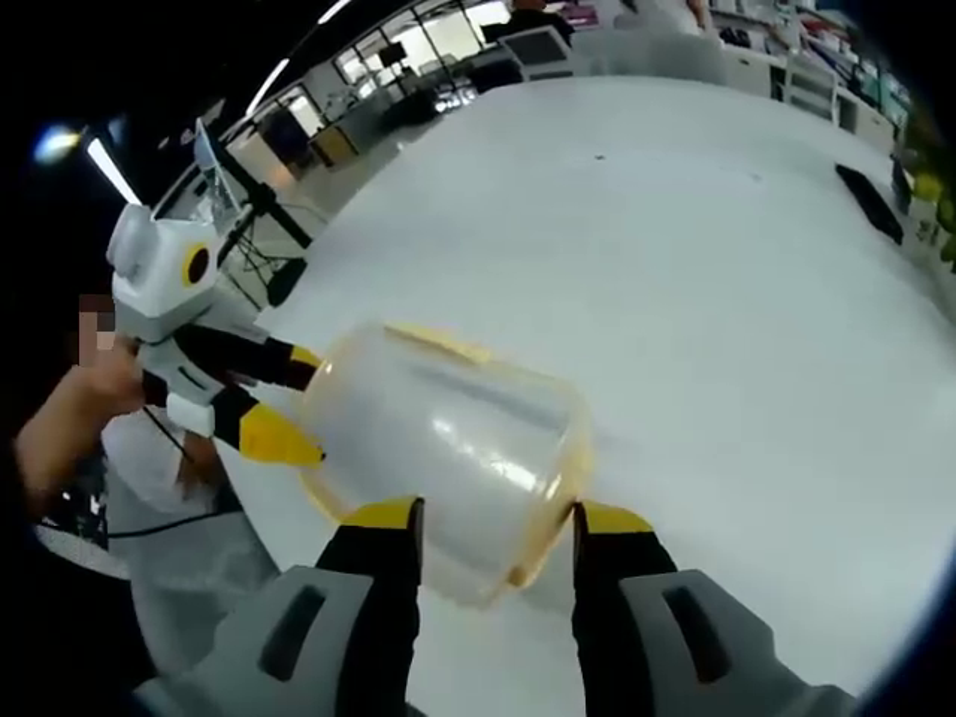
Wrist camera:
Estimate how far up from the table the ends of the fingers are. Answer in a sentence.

The drop is 61 millimetres.

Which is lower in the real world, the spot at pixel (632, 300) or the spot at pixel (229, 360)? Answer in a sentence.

It's the spot at pixel (632, 300).

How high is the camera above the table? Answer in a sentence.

The camera is at 195 millimetres.

